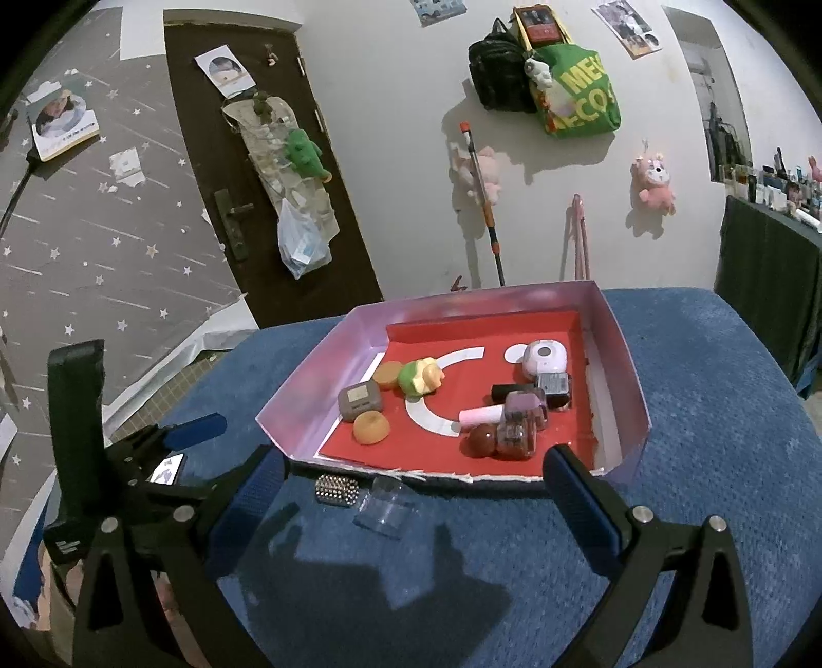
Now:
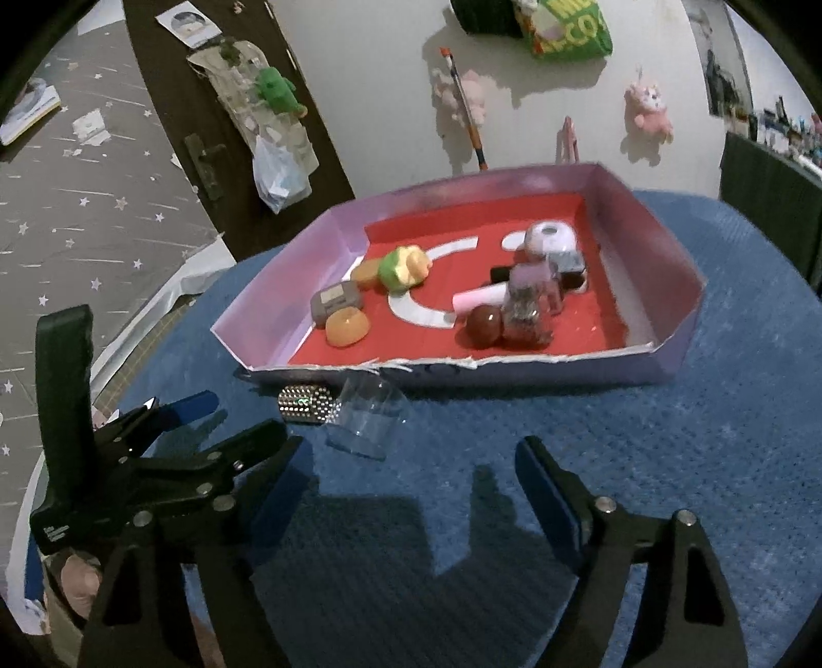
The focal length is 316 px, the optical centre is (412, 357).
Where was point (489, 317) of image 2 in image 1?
[487, 435]
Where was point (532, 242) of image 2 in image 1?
[528, 363]
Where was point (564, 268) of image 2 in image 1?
[552, 391]
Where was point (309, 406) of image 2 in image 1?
[341, 494]
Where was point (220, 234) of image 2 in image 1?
[243, 294]
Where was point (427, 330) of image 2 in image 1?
[437, 436]
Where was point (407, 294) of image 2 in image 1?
[422, 400]
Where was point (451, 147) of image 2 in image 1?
[465, 222]
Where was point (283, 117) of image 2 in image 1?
[308, 182]
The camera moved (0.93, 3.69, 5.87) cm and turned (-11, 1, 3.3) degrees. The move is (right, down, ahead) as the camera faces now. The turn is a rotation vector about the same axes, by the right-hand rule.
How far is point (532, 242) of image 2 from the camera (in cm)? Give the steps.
Match in image 1: (528, 363)
Lens distortion: too large to triangulate
Depth ≈ 23.6 cm
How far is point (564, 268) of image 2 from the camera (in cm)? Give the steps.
Match in image 1: (552, 391)
Lens distortion: too large to triangulate
Depth ≈ 19.9 cm
